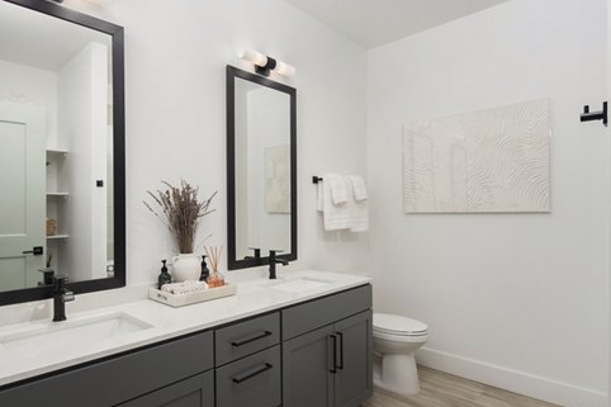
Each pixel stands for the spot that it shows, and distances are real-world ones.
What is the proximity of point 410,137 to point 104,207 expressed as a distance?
2.37 meters

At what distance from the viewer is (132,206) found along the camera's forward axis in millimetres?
1704

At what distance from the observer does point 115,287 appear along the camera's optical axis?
1.61m

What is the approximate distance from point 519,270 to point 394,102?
1.61 metres

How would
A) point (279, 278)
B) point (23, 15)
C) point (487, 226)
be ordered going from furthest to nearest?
point (487, 226), point (279, 278), point (23, 15)

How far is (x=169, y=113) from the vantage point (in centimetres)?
187

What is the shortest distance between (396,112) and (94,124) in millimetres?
2389

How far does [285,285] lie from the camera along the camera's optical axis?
86.7 inches

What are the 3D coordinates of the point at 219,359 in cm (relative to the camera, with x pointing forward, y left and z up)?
(138, 33, -60)

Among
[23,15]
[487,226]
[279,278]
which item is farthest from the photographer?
[487,226]

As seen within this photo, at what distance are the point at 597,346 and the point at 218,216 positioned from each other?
2425 mm

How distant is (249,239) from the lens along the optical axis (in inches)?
89.0

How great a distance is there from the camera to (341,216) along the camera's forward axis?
112 inches

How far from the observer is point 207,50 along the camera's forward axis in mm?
2057

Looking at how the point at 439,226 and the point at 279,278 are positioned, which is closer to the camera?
the point at 279,278

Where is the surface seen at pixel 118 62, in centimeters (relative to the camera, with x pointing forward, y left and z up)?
(165, 86, 64)

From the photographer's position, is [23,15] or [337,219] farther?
[337,219]

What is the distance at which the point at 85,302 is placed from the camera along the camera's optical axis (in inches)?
59.0

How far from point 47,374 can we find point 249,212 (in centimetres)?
143

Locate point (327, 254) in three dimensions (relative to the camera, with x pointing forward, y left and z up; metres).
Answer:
(2.88, -0.16, -0.40)

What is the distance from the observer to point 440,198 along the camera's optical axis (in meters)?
2.96

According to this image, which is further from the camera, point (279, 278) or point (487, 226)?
point (487, 226)

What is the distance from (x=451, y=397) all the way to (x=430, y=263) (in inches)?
37.9
